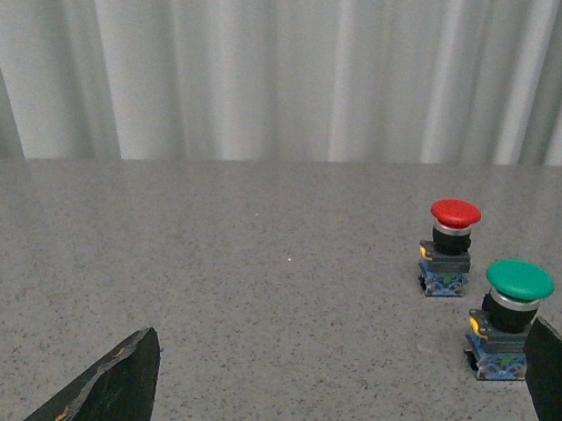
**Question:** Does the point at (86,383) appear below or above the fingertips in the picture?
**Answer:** below

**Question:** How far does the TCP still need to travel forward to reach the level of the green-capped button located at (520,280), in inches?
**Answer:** 5.6 in

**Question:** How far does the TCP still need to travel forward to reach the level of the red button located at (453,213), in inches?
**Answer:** 9.1 in

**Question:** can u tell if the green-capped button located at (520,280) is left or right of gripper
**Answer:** right

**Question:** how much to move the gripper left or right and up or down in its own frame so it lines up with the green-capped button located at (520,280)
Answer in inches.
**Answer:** right 5.0 in, down 3.2 in

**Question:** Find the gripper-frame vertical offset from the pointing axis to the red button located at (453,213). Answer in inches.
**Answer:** down 3.2 in

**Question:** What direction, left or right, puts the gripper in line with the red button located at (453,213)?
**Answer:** right

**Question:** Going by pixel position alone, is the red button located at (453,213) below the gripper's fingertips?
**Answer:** no

